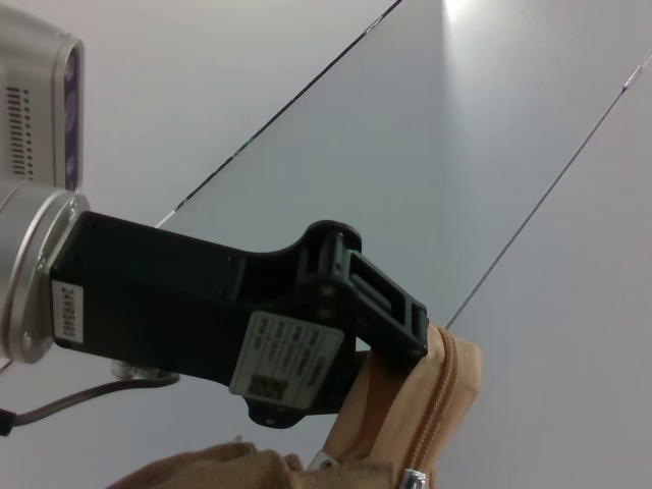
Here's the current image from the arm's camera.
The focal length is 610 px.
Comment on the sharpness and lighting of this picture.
The picture is somewhat soft and grainy, with dim, uneven light and a brighter patch near the top.
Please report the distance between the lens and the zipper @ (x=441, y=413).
~20.6 cm
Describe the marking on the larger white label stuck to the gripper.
It has several lines of small, blurry print and a square dark code like a QR code.
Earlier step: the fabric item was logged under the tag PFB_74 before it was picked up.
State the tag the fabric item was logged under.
The fabric item was logged under the tag PFB_74.
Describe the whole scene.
A black robotic gripper attached to a silver wrist is pinching a tan fabric item with a zipper. More brownish fabric is visible along the bottom, and the background is a plain pale grey surface crossed by thin diagonal lines. Part of a silver device with dark round lenses shows at the upper left.
